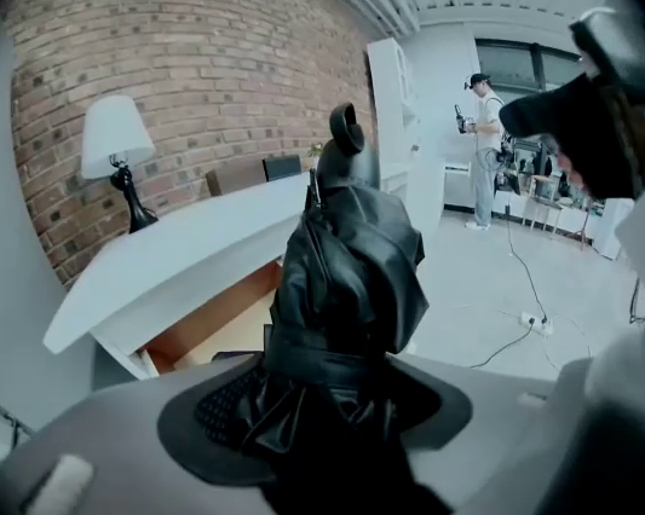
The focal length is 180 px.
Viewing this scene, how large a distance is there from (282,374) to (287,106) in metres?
1.163

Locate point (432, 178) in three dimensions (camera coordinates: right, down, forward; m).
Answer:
(1.032, -0.755, 1.503)

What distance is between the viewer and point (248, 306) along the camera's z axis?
37.9 cm

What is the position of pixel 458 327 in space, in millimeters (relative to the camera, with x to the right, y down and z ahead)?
(761, 383, 845)

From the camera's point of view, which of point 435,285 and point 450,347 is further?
point 435,285

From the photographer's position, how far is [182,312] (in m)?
0.197

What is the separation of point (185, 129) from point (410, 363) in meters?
0.875

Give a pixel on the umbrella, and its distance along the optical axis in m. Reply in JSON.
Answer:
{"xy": [347, 287], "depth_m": 0.076}

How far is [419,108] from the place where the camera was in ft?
6.467

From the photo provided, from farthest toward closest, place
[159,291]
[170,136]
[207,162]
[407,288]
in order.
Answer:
[207,162] > [170,136] > [159,291] > [407,288]

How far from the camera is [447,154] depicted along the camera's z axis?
2.097 m

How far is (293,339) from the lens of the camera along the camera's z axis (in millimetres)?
88

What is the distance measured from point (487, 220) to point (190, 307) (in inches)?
109.89

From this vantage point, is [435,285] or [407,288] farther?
[435,285]

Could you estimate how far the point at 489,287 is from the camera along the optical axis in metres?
1.066

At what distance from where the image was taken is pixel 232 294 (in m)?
0.331

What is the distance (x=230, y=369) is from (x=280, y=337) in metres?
0.031

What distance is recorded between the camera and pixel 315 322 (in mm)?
85
